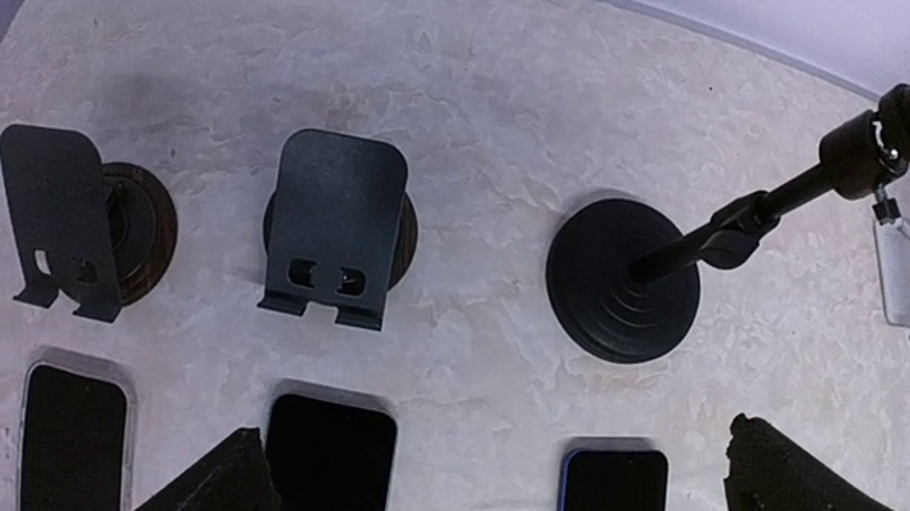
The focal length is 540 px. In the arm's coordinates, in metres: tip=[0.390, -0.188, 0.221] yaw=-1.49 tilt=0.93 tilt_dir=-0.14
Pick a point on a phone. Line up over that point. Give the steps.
Phone: at (611, 490)
Where the gripper would land: (393, 443)
Gap right in the image ≈ 0.131 m
Gap up in the image ≈ -0.034 m
Image right, in the arm's axes = (cos(yaw), sin(yaw)) = (cos(-1.49), sin(-1.49)) = (0.081, -0.997)
Image up, in the arm's axes = (-sin(yaw), cos(yaw)) = (0.997, 0.081)
Move = gap right * image right + gap up * image up = 0.131 * (0.081, -0.997) + (-0.034) * (0.997, 0.081) = (-0.023, -0.133) m
Goal = tip + move = (0.390, -0.188) + (-0.023, -0.133) = (0.367, -0.321) m
Length of the move = sqrt((-0.023)^2 + (-0.133)^2) = 0.135 m
Lined up to begin with (within 0.02 m)? 0.135 >= 0.02, so no
